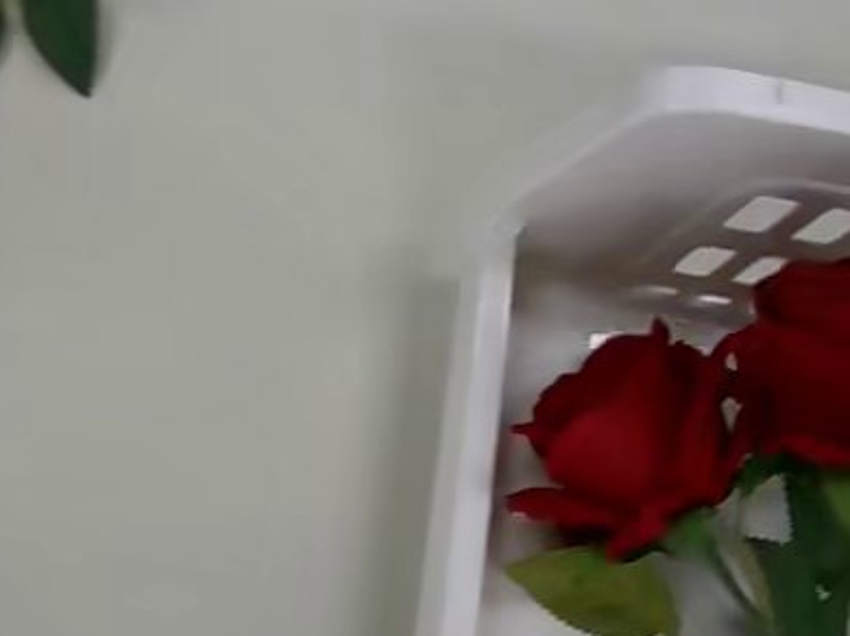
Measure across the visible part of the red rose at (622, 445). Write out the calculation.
True span ≈ 8.2 cm
Opposite edges: (514, 511), (725, 384)
Span in the image = sqrt((725 - 514)^2 + (511 - 384)^2) = 246 px
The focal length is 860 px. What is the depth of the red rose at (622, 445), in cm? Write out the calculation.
Depth = focal length * true span / span in the image = 860 * 8.2 / 246 = 28.7 cm
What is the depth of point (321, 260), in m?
0.353
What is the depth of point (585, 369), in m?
0.311
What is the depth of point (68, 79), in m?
0.358
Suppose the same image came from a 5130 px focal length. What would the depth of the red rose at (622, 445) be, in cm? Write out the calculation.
Depth = focal length * true span / span in the image = 5130 * 8.2 / 246 = 171.0 cm
